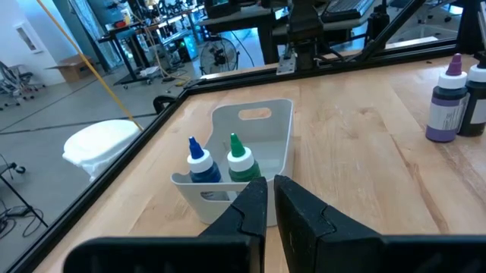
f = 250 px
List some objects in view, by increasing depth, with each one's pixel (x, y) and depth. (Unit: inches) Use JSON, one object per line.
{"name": "green glue bottle", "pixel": [243, 166], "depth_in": 10.4}
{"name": "blue glue bottle", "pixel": [203, 167], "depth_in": 11.0}
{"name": "blue glue bottle", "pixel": [449, 99], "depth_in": 12.8}
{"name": "white plastic bin", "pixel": [269, 140], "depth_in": 18.1}
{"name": "white plastic bin", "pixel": [93, 148], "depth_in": 48.7}
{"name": "black fan", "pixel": [219, 54], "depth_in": 132.1}
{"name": "cardboard box", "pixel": [73, 68], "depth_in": 190.3}

